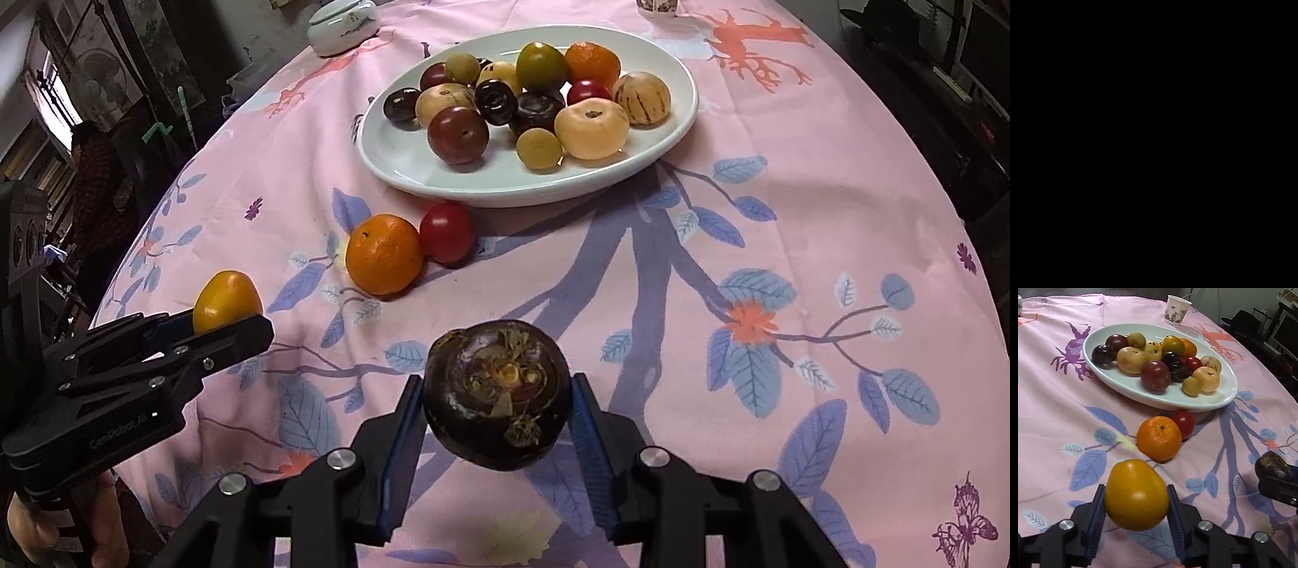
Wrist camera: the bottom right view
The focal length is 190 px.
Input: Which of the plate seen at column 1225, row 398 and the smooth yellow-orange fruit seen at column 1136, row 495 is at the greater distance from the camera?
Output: the plate
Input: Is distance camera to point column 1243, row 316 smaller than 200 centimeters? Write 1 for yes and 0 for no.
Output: 1
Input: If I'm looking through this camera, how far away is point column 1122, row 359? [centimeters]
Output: 24.9 centimeters
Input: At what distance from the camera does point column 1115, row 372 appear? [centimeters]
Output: 26.5 centimeters
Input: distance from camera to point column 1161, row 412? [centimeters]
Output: 24.2 centimeters
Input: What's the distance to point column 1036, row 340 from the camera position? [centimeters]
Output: 28.6 centimeters
